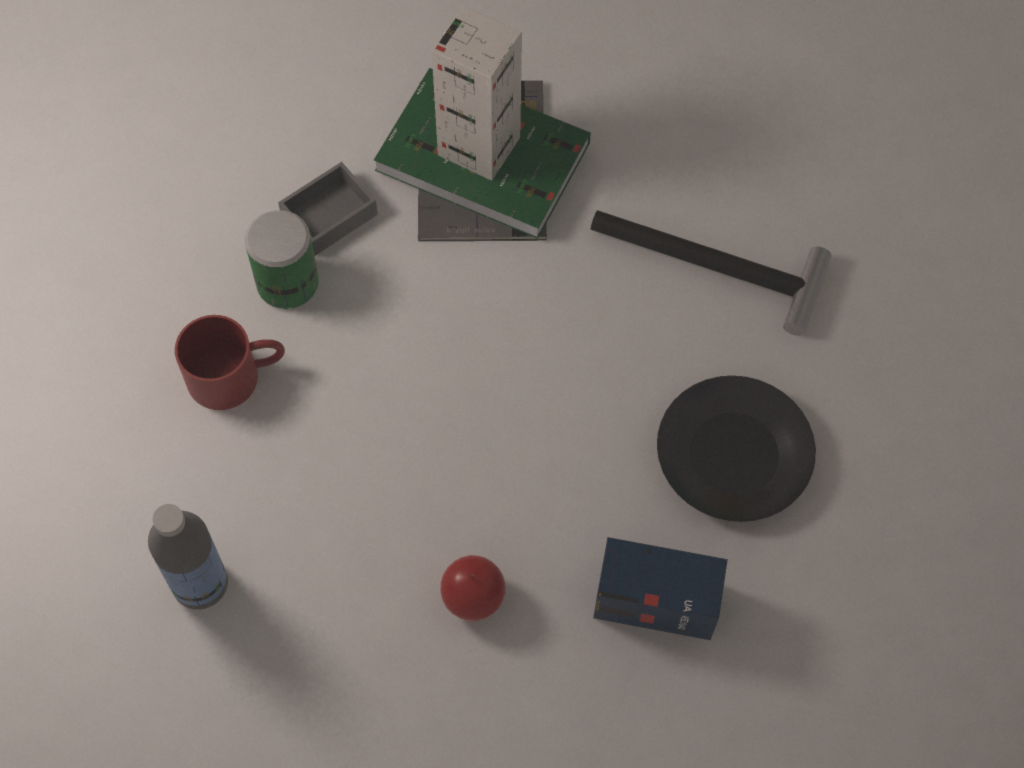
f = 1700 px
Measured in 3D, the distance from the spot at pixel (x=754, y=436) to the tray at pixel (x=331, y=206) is 0.58 meters.
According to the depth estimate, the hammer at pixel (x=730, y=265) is 2.01 meters from the camera.
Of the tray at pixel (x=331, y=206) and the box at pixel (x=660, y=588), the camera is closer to the box.
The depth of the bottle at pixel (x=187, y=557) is 1.72 meters.
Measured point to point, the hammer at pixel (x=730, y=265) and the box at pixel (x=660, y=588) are 0.44 meters apart.
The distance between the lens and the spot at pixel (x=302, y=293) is 1.98 meters.
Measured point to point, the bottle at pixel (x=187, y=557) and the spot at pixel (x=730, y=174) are 0.83 meters apart.
